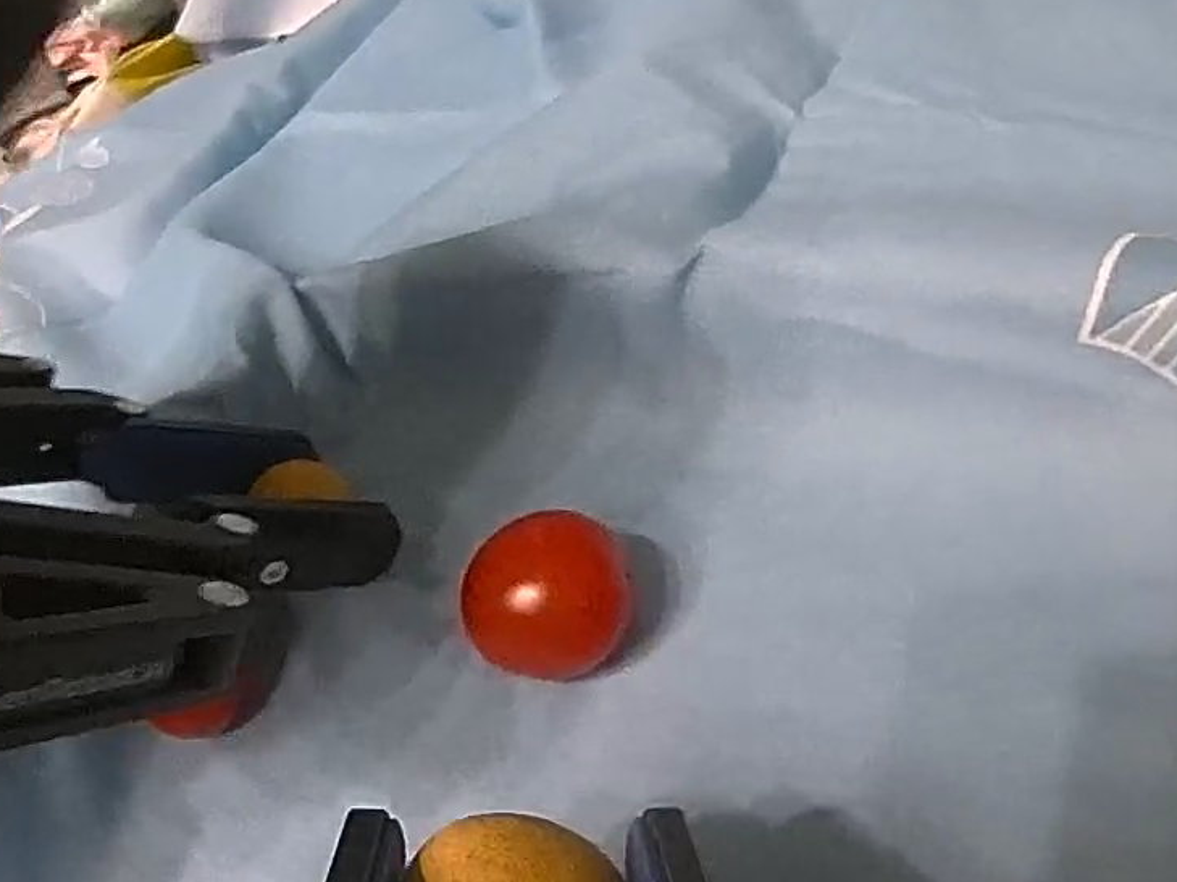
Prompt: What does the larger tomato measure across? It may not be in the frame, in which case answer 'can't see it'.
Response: My estimate is 33mm.

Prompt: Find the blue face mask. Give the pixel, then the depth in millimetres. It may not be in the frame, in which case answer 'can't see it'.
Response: can't see it

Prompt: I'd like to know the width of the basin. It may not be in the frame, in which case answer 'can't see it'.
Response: can't see it

